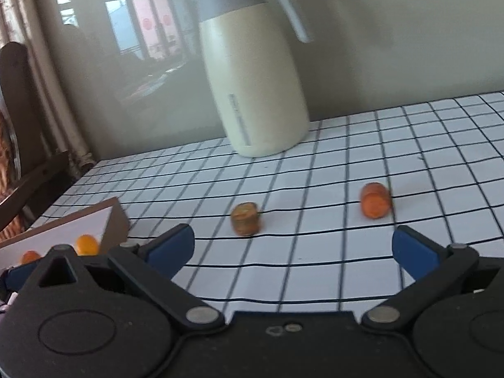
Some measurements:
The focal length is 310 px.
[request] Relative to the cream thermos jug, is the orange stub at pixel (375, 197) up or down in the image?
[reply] Down.
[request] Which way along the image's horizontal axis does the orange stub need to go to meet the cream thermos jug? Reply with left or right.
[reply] Left.
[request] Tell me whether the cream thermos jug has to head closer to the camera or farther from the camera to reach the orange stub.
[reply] Closer.
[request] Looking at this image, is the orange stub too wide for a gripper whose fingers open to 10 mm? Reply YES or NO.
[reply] YES.
